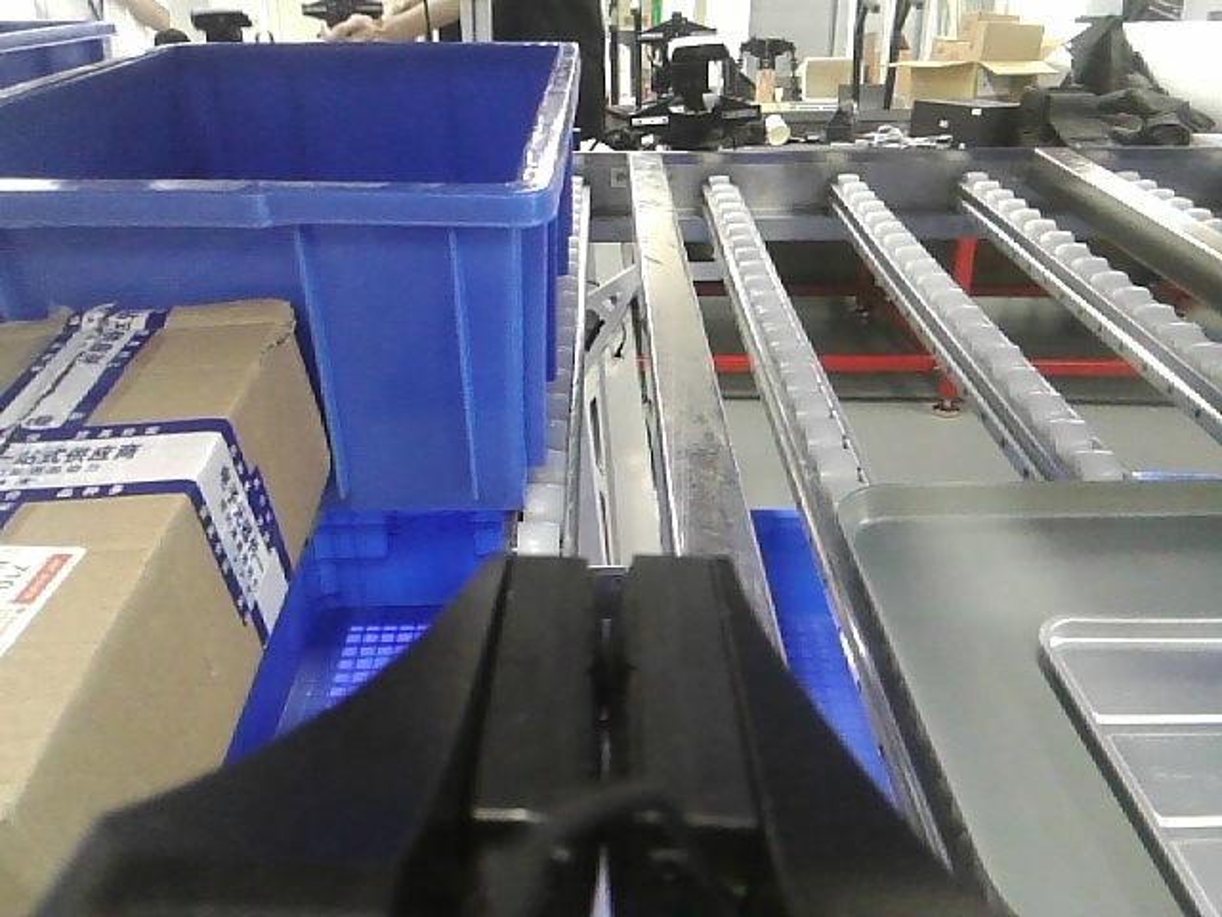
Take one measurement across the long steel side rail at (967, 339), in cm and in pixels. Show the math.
Physical size ~ 4.8 cm
Opposite edges: (941, 363), (989, 319)
Size in the image = sqrt((989 - 941)**2 + (363 - 319)**2) = 65 px
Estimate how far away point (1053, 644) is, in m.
0.399
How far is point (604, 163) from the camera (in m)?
1.128
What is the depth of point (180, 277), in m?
0.420
